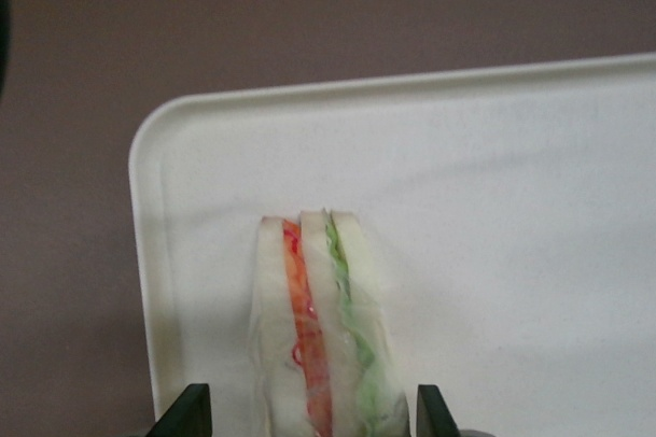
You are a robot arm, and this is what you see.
Question: L/R offset to the sandwich at pixel (329, 367) from the tips? Tell me briefly.
Answer: Around 0.5 cm right.

Question: How far up or down in the gripper frame must the TCP shift to be aligned with the sandwich at pixel (329, 367)? Tell me briefly.
Answer: The sandwich at pixel (329, 367) is 1.8 cm up.

